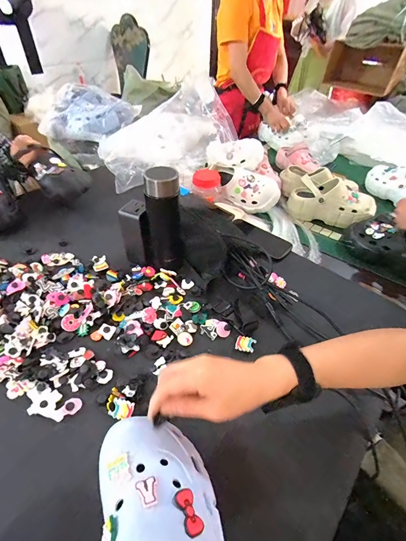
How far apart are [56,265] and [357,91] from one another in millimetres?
1972

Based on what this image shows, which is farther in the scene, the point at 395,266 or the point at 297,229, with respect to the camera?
the point at 297,229

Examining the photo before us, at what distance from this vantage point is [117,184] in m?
0.825

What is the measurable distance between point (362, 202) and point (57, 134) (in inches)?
43.23

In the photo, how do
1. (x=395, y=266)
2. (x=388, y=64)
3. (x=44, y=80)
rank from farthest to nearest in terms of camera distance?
(x=44, y=80)
(x=388, y=64)
(x=395, y=266)

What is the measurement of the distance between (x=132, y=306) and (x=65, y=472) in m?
0.239

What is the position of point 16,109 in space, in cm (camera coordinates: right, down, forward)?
(-139.5, -120.9, 212.9)

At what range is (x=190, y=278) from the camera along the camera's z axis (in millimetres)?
578

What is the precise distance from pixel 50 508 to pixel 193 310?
31.7 centimetres

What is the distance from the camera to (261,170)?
39.79 inches

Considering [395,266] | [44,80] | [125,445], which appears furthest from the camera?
[44,80]

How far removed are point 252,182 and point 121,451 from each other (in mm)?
813

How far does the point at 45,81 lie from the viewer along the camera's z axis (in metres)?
2.230

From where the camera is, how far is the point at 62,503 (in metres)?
0.323

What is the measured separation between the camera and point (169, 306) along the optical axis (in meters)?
0.523

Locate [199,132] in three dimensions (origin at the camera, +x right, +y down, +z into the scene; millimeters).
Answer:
(-12, -510, 1047)

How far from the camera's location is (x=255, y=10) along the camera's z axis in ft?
3.742

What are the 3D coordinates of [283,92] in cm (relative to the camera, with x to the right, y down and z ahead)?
(41.0, -90.2, 144.3)

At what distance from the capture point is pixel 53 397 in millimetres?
402

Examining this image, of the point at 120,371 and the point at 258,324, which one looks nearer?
the point at 120,371

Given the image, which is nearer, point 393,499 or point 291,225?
point 393,499

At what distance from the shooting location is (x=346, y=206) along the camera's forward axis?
2.902ft

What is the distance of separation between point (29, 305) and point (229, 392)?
39.6 cm
